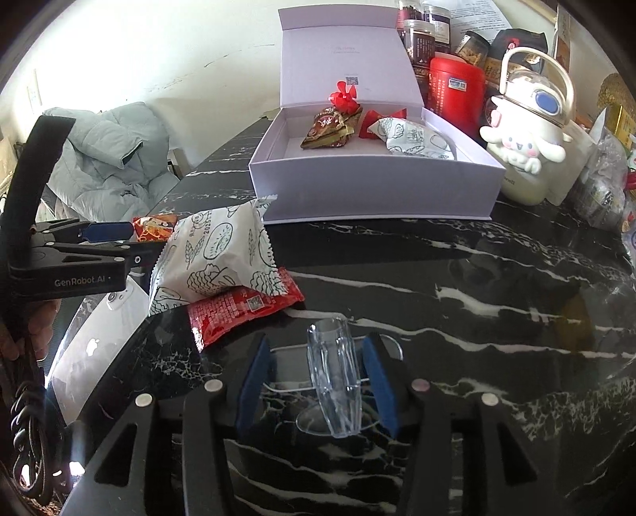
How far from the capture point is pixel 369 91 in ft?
0.95

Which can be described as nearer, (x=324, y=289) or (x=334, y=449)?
(x=334, y=449)

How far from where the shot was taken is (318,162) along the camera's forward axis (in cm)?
16.5

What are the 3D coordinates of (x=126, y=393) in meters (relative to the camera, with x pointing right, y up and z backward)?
(-0.133, -0.084, -0.117)

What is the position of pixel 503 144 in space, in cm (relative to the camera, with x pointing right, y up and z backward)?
(19.6, 13.5, -17.0)

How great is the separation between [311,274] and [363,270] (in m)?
0.04

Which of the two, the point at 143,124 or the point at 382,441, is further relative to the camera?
the point at 143,124

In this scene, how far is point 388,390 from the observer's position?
0.244 ft

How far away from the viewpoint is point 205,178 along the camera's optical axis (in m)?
0.29

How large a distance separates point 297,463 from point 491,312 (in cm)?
15.4

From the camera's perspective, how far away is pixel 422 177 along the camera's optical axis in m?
0.17

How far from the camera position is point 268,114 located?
19.24 inches

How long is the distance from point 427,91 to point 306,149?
0.26 meters

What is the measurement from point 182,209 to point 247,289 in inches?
6.64

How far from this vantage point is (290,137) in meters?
0.34

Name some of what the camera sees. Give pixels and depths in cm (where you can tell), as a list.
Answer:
- clear plastic glass (334, 381)
- white character kettle (525, 151)
- white packet (417, 139): 23.0 cm
- open white box (378, 191): 18.3 cm
- red tin (457, 95): 26.1 cm

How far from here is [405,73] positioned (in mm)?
282

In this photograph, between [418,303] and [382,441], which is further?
[418,303]
